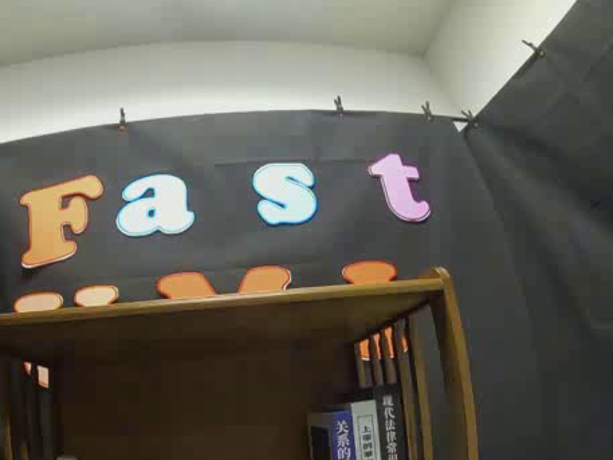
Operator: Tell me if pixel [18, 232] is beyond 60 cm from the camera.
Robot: yep
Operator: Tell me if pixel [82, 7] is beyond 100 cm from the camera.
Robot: yep
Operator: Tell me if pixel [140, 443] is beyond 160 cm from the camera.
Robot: nope
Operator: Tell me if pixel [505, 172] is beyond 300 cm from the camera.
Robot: nope
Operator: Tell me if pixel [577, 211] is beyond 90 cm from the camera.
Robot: yep
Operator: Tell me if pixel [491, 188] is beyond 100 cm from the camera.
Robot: yep
